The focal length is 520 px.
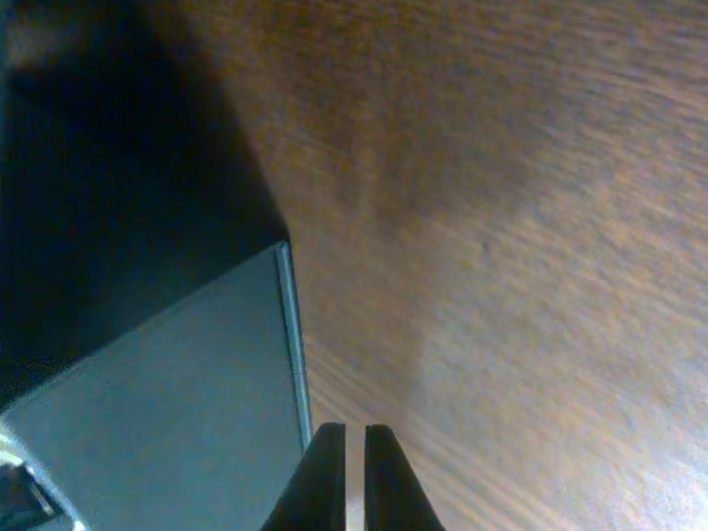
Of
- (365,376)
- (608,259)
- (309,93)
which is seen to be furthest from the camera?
(365,376)

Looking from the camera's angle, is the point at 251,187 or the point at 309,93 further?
the point at 251,187

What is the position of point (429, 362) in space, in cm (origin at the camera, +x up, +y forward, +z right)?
(-2.5, 13.5, 2.0)

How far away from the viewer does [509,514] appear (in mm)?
147

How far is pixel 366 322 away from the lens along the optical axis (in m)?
0.14

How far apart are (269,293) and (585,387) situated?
85mm

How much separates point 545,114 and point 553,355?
5.0cm

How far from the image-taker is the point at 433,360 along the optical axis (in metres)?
0.13

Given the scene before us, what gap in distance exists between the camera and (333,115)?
0.369ft

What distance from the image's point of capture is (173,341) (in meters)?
0.13

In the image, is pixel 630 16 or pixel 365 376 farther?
pixel 365 376

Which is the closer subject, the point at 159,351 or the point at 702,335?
the point at 702,335

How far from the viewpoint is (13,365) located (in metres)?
0.10

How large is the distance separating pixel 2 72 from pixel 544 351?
10.6 cm

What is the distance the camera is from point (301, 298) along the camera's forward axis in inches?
6.38

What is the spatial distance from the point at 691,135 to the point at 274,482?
18.4 centimetres

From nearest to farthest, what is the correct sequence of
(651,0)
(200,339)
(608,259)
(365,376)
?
(651,0) < (608,259) < (200,339) < (365,376)

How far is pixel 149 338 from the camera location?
0.12 metres

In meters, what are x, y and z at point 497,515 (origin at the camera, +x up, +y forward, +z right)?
(-0.073, 0.151, 0.042)

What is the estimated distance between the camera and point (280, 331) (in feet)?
0.53

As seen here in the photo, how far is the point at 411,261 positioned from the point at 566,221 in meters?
0.04

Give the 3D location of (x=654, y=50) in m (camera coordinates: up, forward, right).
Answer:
(0.028, 0.067, 0.040)

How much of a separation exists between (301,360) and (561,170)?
11.9cm
